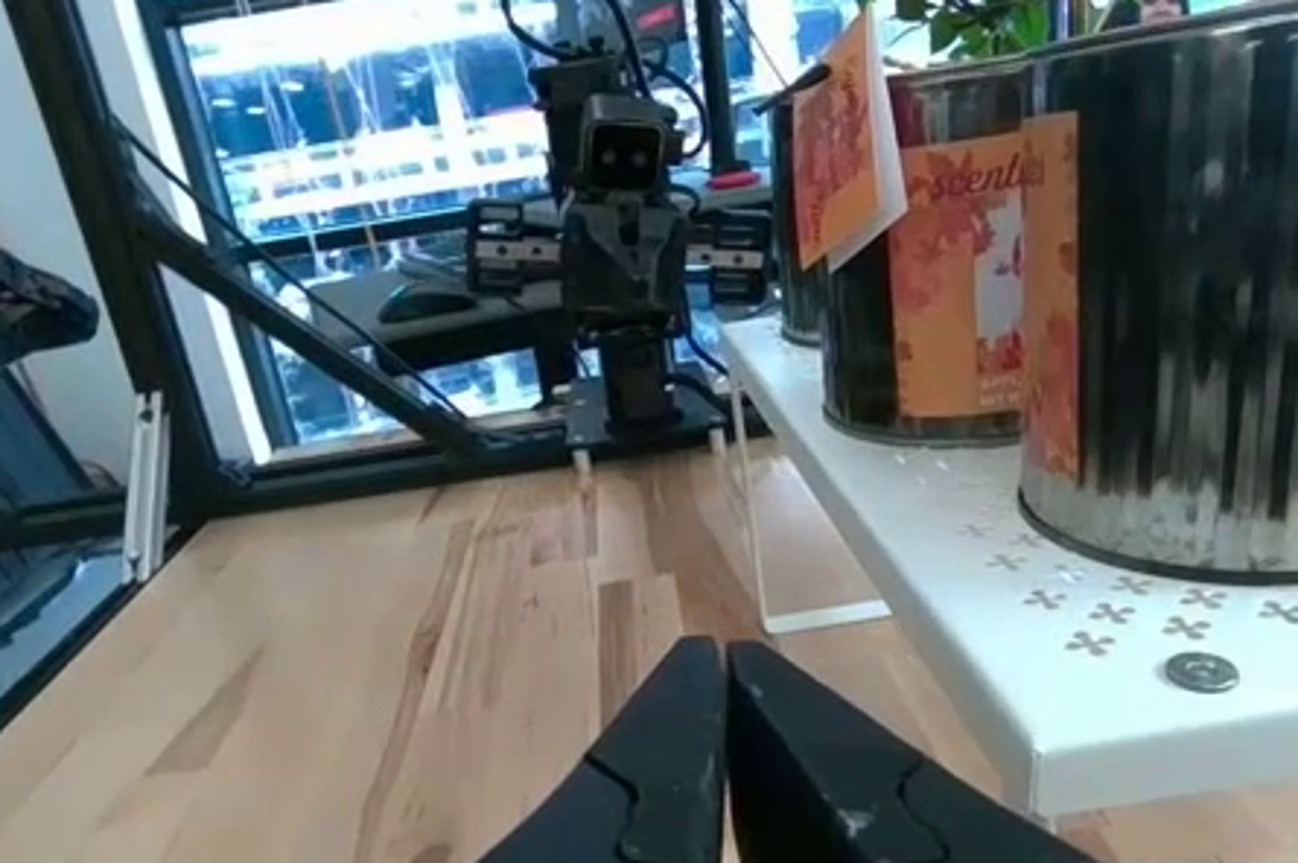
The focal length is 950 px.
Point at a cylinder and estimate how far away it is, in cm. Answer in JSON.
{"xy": [923, 345], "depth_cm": 24.1}
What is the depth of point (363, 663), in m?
0.510
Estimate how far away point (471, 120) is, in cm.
351.3
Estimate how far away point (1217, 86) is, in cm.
13.9
